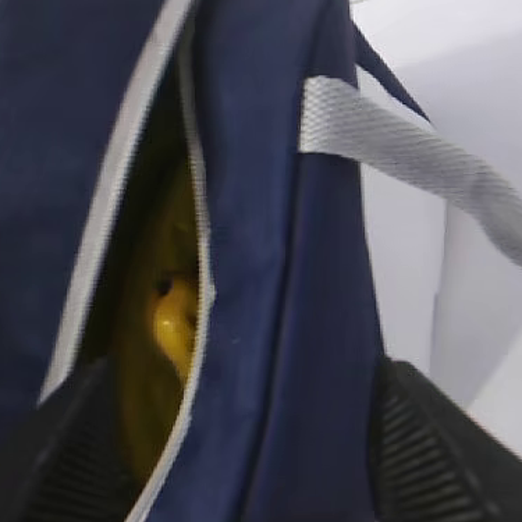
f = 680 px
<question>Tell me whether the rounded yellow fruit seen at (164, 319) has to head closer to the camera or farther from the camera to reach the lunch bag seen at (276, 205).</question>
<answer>Closer</answer>
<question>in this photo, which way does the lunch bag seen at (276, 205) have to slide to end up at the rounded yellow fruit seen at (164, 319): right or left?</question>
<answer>Left</answer>
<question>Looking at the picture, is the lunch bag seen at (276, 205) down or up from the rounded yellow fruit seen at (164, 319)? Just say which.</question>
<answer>Up</answer>
